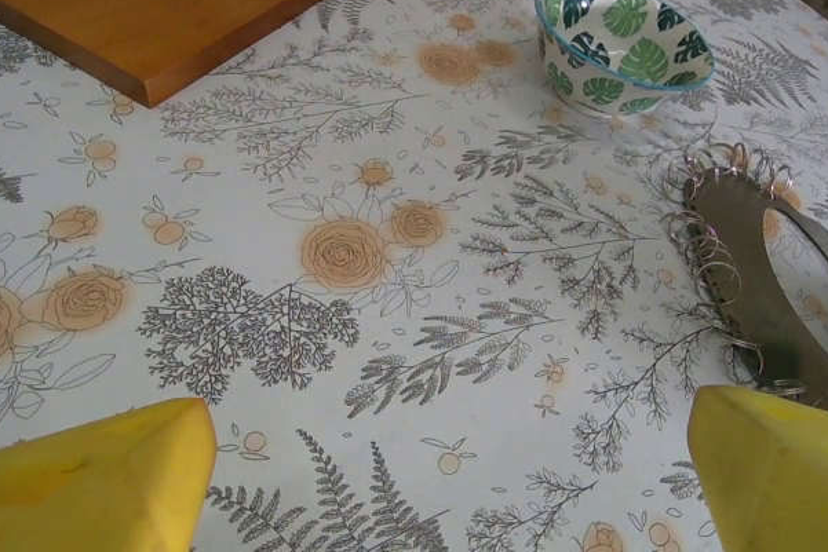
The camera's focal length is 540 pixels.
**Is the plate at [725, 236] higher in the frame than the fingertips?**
yes

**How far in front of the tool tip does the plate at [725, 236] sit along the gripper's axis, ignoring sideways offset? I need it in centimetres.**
20.9 centimetres

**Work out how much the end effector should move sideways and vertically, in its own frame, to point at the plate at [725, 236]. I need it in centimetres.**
right 16.4 centimetres, down 7.2 centimetres

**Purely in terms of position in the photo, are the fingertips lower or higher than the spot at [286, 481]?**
higher

